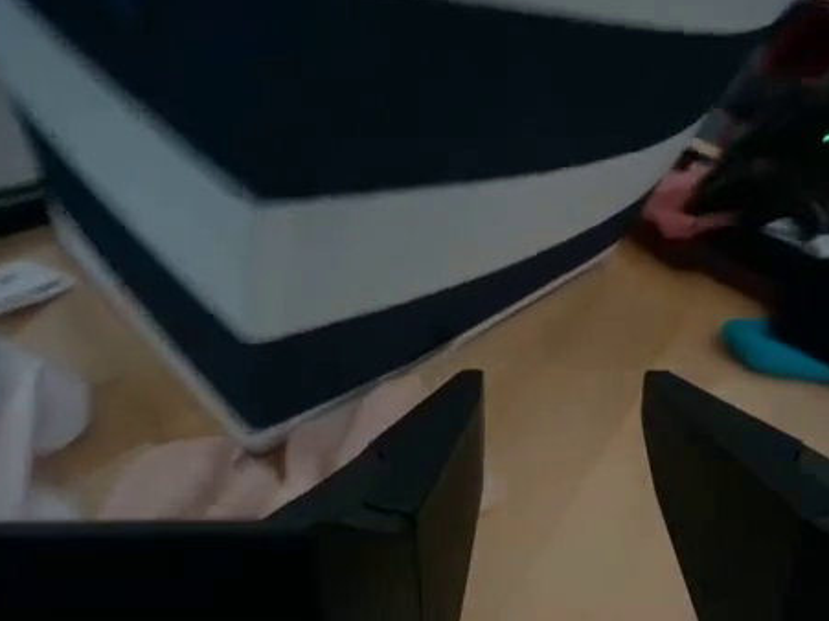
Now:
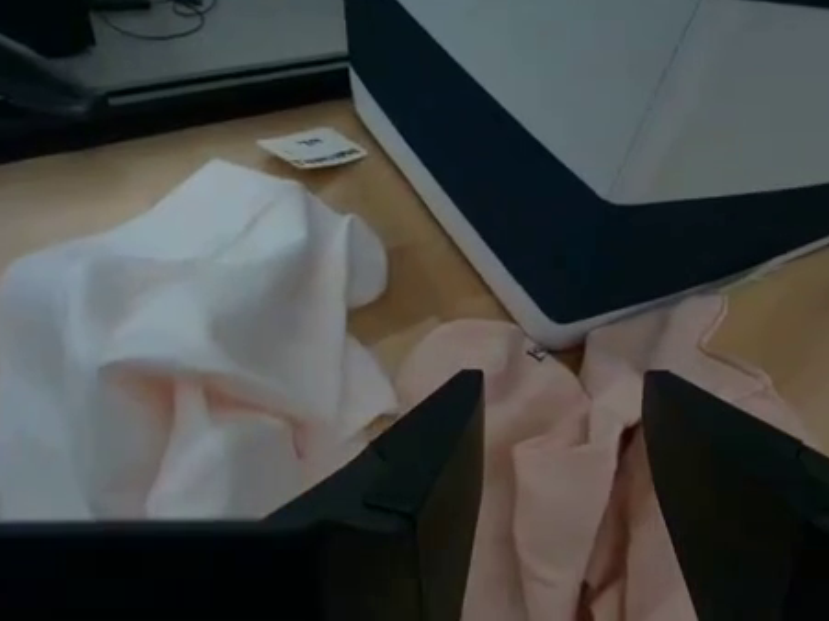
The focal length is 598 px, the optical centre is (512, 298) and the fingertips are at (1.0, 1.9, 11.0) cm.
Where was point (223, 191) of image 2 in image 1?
out of view
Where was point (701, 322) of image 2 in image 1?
[390, 406]
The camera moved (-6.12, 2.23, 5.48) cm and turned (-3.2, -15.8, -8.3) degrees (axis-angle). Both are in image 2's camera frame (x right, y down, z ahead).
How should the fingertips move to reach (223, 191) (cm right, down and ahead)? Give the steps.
Match in image 1: out of view, so can't triangulate
Depth by eye ≈ 24.0 cm
Right of the camera = (x - centre x) · depth / focal length = (223 - 512) · 24.0 / 598 = -11.6 cm
Down from the camera = (y - centre y) · depth / focal length = (191 - 298) · 24.0 / 598 = -4.3 cm
Offset = (right, down, depth) - fingertips = (-11.6, -4.3, 24.0) - (1.0, 1.9, 11.0) = (-12.6, -6.2, 13.0) cm
Between the fingers? no
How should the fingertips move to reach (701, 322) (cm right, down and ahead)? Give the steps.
Match in image 1: (390, 406)
Lens distortion: small
Corrected for the turn = (390, 406) rotated by (3.2, 15.8, 8.3) degrees = (545, 364)
Shift in x = 545 - 701 = -156 px
Pixels from centre = 545 - 512 = 33 px
Depth = (focal length · move right - pixels from centre · move ahead) / shift = (598 · (-6.12) - 33 · 5.48) / (-156) = (-3659.76 - 180.84) / (-156) = -3840.6 / (-156) = 24.6 cm
Right of the camera = (x - centre x) · depth / focal length = (701 - 512) · 24.6 / 598 = 7.8 cm
Down from the camera = (y - centre y) · depth / focal length = (322 - 298) · 24.6 / 598 = 1.0 cm
Offset = (right, down, depth) - fingertips = (7.8, 1.0, 24.6) - (1.0, 1.9, 11.0) = (6.8, -0.9, 13.6) cm
Between the fingers? no
